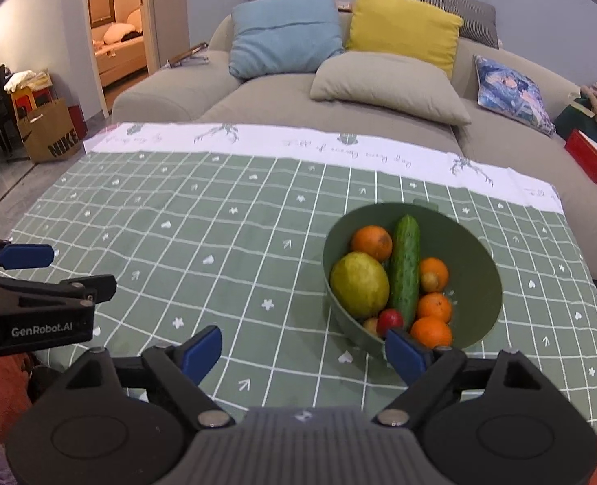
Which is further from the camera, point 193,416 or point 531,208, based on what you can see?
point 531,208

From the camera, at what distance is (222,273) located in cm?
37.5

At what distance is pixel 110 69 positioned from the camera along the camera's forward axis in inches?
97.28

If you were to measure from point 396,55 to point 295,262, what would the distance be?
945 mm

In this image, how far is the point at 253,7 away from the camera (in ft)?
3.20

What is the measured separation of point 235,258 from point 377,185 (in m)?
0.28

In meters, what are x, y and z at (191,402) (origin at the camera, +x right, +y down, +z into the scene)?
(-0.025, 0.036, 0.060)

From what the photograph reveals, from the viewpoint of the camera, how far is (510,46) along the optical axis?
95.4cm

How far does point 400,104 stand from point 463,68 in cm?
59.8

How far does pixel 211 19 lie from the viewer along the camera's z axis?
1229 mm

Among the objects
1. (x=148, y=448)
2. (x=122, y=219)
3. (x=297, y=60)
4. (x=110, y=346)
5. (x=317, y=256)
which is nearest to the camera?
(x=148, y=448)

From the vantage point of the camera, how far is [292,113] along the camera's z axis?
28.98 inches

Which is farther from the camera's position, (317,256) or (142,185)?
(142,185)

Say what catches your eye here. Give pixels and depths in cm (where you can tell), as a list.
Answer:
- yellow-green fruit (360, 285): 29.2 cm
- beige sofa (350, 106): 76.0 cm
- small red fruit (391, 320)
- paper bag (49, 134)
- green bowl (478, 269): 30.7 cm
- cucumber (406, 267): 31.9 cm

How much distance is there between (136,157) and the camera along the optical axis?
0.60 meters

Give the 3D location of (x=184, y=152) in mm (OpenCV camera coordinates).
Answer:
(-241, -192, 598)

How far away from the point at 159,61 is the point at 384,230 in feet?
10.06

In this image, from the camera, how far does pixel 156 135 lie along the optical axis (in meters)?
0.67
